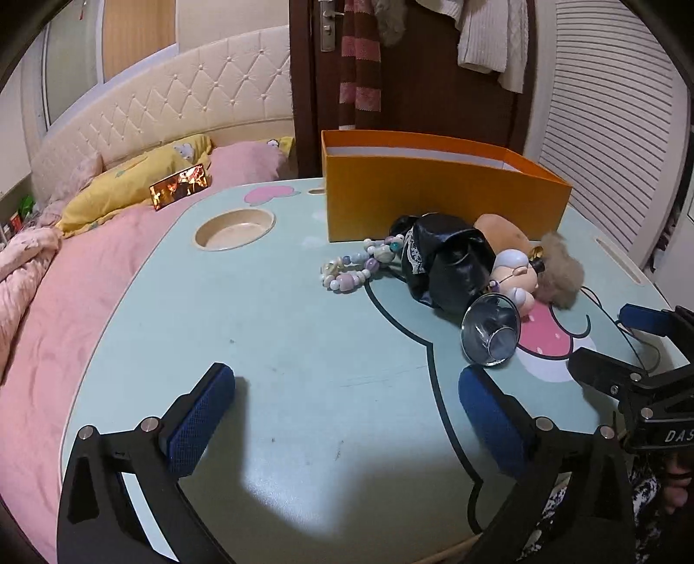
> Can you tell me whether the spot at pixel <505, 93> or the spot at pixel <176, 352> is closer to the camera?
spot at pixel <176, 352>
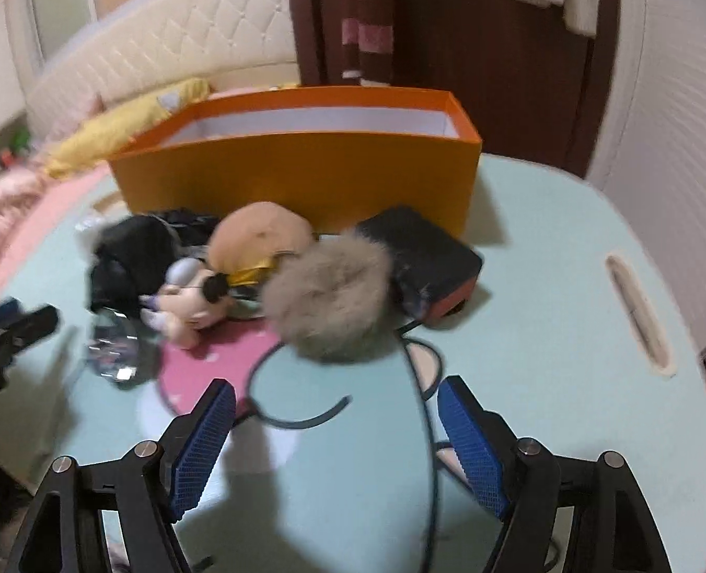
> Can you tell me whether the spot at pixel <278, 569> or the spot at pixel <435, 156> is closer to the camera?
spot at pixel <278, 569>
